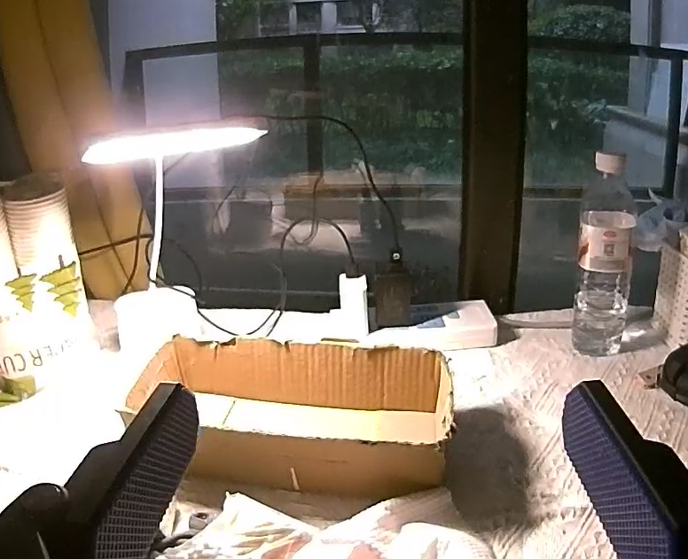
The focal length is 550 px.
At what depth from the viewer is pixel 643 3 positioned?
626 mm

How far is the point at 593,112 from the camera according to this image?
2.227ft

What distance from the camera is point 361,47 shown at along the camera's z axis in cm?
66.8

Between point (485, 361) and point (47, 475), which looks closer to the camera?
point (47, 475)

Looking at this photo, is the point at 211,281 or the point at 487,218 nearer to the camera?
the point at 487,218

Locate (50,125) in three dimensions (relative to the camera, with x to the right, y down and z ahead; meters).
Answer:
(-0.358, -0.178, 0.572)

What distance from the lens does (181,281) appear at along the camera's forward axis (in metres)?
0.731

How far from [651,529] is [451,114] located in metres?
0.682

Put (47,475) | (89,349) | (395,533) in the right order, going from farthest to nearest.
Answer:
(89,349) → (47,475) → (395,533)

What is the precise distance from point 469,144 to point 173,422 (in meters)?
0.609

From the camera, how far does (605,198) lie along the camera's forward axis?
1.669ft

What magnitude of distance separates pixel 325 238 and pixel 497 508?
47.4 centimetres

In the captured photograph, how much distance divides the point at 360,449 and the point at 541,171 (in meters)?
0.498

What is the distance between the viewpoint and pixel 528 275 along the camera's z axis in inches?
28.72

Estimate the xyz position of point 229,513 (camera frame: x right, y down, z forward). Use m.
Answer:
(-0.080, 0.161, 0.344)

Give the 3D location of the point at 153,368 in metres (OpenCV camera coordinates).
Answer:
(-0.173, 0.083, 0.472)

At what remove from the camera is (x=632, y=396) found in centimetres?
48.2

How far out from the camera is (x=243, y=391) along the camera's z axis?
51.9 cm

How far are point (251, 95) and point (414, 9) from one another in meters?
0.246

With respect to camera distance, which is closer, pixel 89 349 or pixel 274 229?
pixel 89 349

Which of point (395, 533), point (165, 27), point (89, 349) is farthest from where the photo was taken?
point (165, 27)

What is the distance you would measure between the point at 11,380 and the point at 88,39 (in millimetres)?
391

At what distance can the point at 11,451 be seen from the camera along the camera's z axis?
0.428 metres
